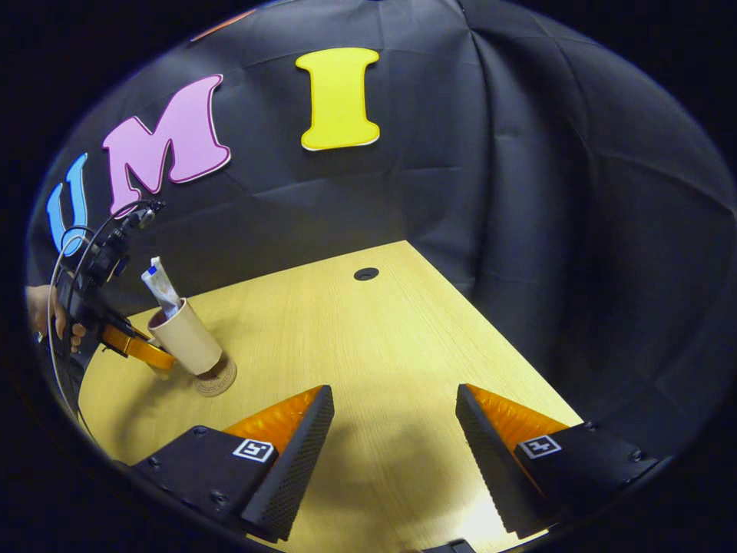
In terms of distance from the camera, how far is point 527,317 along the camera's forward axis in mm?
520

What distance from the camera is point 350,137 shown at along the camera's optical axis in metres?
0.45

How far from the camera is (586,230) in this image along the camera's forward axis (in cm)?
34.4

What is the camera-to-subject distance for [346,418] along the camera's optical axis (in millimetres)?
225

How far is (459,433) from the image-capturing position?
0.18 metres

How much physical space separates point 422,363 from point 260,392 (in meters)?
0.22

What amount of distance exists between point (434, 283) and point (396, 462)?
339mm

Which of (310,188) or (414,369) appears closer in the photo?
(414,369)

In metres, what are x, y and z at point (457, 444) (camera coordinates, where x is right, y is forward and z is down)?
(0.079, 0.171, 0.179)

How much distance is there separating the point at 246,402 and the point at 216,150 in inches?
20.49

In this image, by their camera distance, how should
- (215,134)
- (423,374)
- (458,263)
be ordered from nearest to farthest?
(423,374) < (215,134) < (458,263)

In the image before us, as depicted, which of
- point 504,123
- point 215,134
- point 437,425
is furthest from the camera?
point 504,123

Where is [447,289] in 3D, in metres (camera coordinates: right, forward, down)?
(0.136, 0.413, 0.025)

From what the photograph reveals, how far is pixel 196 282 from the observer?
1.831 feet

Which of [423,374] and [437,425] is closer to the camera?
[437,425]

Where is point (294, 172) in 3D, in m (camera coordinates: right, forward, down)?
(-0.162, 0.470, -0.251)

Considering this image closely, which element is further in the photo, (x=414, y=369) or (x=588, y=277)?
(x=588, y=277)

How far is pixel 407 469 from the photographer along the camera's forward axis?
0.514ft

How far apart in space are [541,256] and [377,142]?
462mm

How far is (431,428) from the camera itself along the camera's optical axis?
0.20m

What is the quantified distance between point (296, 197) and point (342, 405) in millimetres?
465

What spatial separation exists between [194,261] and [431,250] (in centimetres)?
63.4

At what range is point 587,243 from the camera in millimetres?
348
